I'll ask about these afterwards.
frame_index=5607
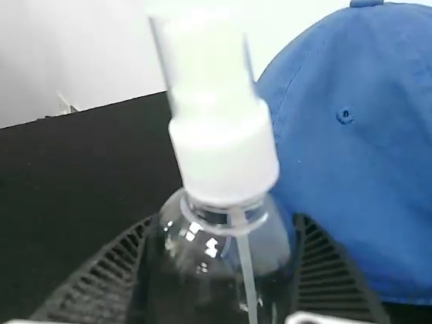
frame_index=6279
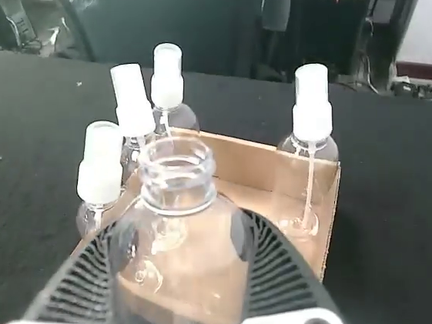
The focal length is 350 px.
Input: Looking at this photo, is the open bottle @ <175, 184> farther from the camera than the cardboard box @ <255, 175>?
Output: no
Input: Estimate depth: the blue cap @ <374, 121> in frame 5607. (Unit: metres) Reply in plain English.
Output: 0.154 m, roughly.
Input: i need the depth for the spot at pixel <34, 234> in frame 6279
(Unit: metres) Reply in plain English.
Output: Estimated at 0.322 m.
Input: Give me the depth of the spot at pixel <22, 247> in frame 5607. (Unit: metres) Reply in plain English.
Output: 0.192 m from the camera.
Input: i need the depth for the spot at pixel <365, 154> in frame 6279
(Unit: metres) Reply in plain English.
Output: Roughly 0.354 m from the viewpoint.
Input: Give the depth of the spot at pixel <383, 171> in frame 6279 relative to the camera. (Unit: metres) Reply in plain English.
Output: The depth is 0.336 m.
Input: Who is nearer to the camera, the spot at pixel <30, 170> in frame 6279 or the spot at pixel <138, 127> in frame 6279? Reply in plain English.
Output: The spot at pixel <138, 127> in frame 6279 is in front.
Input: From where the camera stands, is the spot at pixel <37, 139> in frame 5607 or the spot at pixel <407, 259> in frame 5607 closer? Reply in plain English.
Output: I'd say the spot at pixel <407, 259> in frame 5607.
